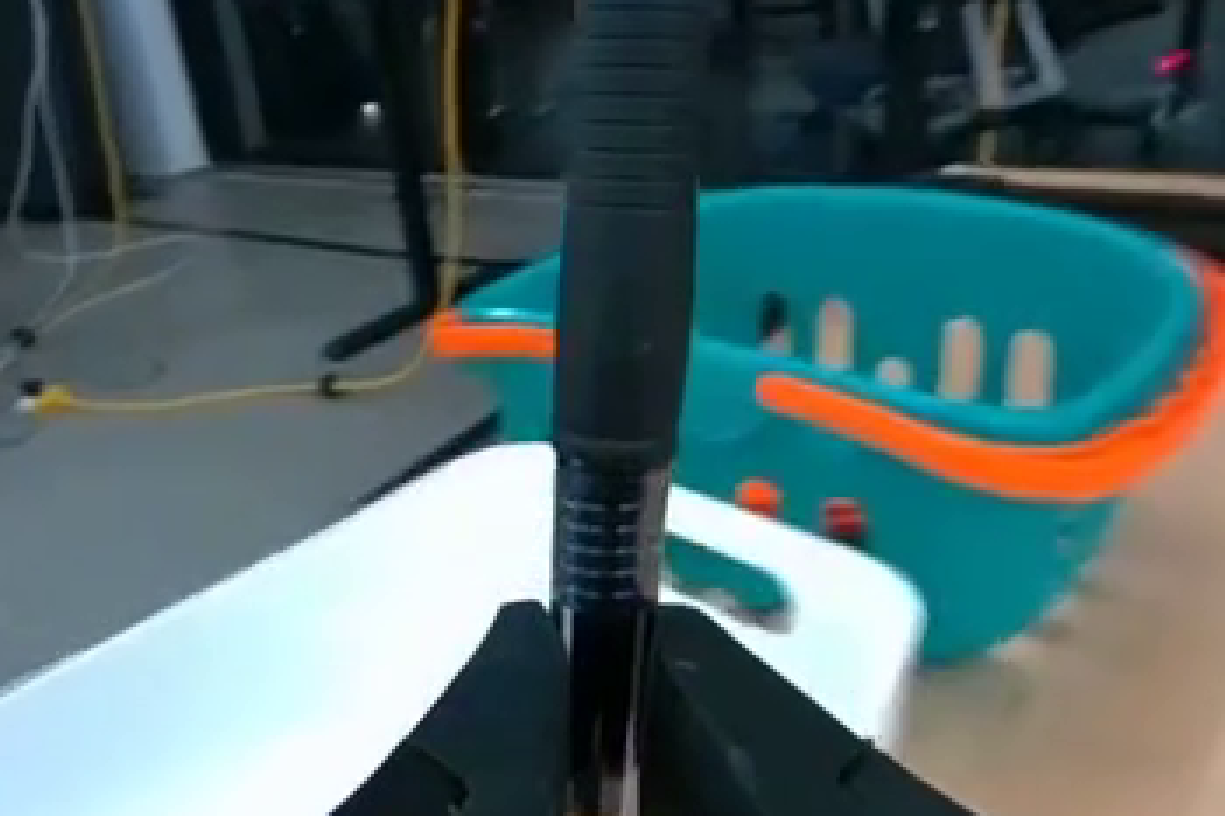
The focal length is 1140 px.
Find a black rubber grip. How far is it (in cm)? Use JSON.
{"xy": [642, 12], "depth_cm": 9.1}
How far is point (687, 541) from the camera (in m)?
0.294
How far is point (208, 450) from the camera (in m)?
2.476
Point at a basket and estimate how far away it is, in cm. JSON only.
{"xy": [971, 348], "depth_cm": 42.1}
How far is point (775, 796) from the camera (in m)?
0.068
